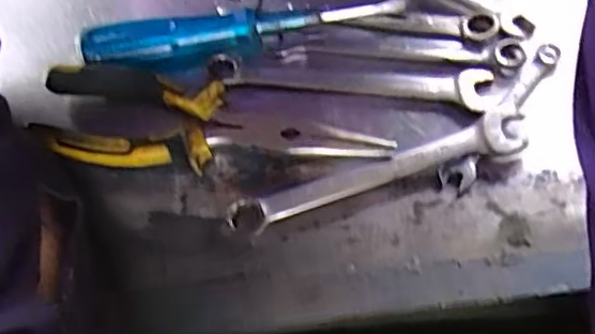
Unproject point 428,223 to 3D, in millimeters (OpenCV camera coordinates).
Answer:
(70, 30, 336)

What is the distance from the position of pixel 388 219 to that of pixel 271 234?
0.209 feet

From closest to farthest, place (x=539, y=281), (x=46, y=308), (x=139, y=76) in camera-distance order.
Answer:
(x=46, y=308), (x=539, y=281), (x=139, y=76)

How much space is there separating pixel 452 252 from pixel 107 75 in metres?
0.229

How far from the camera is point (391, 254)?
331 mm

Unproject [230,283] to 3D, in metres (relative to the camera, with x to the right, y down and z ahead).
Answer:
(-0.034, 0.060, 0.329)

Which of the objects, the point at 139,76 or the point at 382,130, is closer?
the point at 382,130

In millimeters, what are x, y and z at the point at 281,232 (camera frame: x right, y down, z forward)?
(-8, 35, 340)

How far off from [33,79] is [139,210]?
12.0cm

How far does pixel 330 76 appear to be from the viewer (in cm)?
37.9

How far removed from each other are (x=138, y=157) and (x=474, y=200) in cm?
18.3

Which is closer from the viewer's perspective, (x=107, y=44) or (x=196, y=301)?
(x=196, y=301)

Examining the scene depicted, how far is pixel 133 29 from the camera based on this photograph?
1.217 feet

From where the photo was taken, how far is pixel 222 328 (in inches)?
12.69

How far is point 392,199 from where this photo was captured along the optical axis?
344 millimetres

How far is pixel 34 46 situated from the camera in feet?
1.310

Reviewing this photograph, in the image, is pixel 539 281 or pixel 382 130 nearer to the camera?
pixel 539 281

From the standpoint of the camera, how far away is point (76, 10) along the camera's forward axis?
1.351 feet

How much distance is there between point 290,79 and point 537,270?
17.4cm

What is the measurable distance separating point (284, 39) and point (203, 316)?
0.171 metres

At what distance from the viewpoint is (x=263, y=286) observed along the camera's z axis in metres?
0.329

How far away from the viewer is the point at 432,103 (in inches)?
14.32

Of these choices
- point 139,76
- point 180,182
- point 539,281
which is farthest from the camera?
point 139,76
